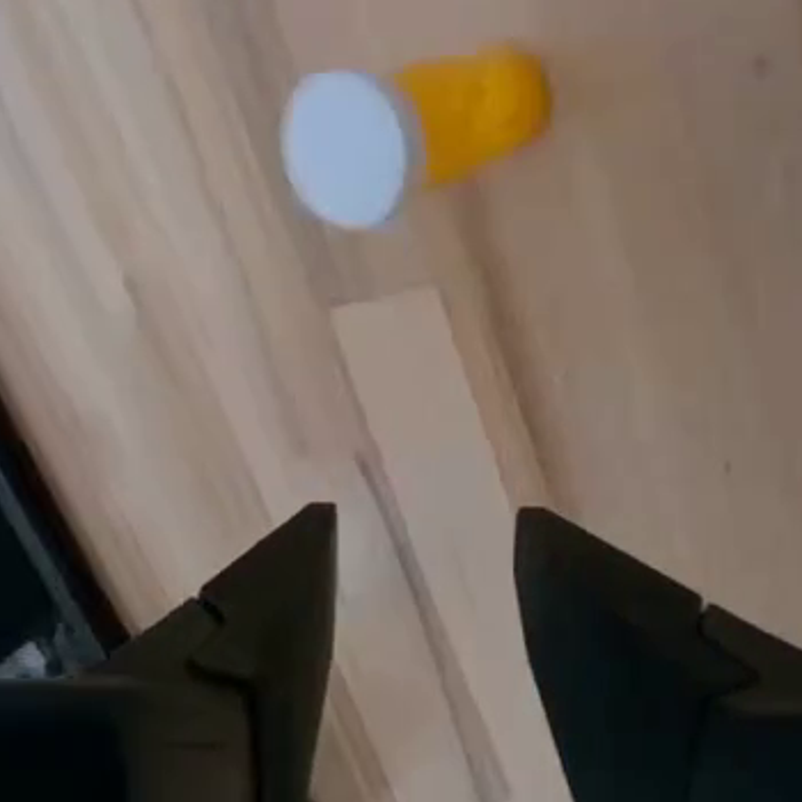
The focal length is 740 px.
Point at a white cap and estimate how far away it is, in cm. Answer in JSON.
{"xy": [349, 134], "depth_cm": 12.6}
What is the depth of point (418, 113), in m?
0.12
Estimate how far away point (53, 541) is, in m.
0.43
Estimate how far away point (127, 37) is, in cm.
22.9
